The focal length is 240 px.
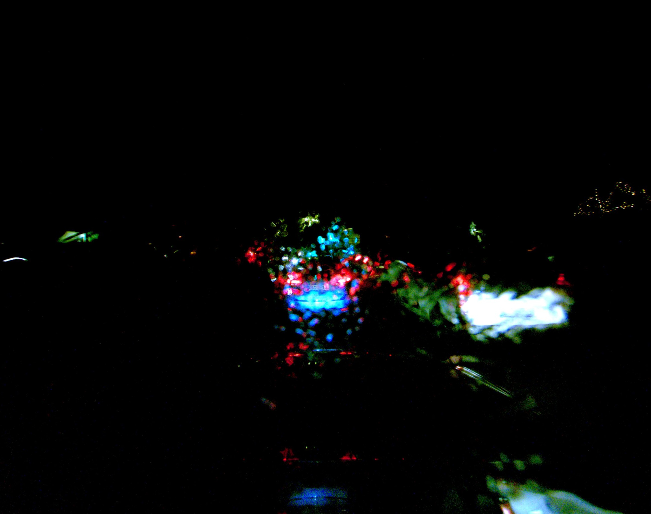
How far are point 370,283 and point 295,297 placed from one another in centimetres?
1028

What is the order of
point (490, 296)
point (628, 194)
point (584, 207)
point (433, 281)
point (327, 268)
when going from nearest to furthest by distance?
point (490, 296) → point (433, 281) → point (327, 268) → point (628, 194) → point (584, 207)

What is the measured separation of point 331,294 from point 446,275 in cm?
239

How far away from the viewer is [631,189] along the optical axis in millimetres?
13158

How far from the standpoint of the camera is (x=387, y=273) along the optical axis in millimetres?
15182

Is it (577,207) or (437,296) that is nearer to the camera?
(437,296)

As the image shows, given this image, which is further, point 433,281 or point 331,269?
point 331,269

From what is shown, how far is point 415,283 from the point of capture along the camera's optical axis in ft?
18.1

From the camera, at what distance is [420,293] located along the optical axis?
5.10m

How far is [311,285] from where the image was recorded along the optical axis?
5.38 metres

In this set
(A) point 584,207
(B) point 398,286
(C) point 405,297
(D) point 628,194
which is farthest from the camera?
(A) point 584,207

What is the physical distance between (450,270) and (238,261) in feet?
96.4

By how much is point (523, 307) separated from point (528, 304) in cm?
8

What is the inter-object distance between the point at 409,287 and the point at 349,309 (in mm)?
1615

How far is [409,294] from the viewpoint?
5.85 m

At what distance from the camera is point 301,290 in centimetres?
539

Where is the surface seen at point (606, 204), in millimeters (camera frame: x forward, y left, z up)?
(13666, -15504, 2805)

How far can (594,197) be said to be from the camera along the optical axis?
1500 cm

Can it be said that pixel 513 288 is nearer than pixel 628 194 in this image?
Yes

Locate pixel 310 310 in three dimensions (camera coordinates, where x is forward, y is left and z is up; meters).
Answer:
(5.29, 0.44, -1.17)

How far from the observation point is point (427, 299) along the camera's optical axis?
15.7ft

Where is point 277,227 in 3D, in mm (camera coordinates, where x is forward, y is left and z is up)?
(13920, 3023, 1589)

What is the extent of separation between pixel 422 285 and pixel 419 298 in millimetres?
373
